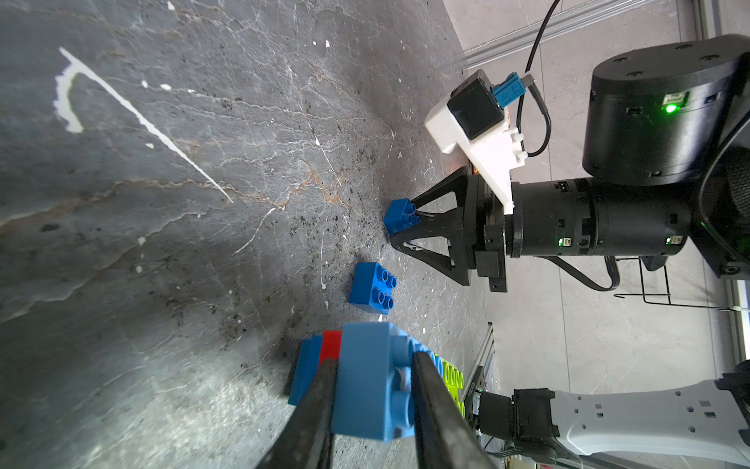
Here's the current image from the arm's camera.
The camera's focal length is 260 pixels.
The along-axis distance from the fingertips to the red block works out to 1 inch.
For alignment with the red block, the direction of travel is left.
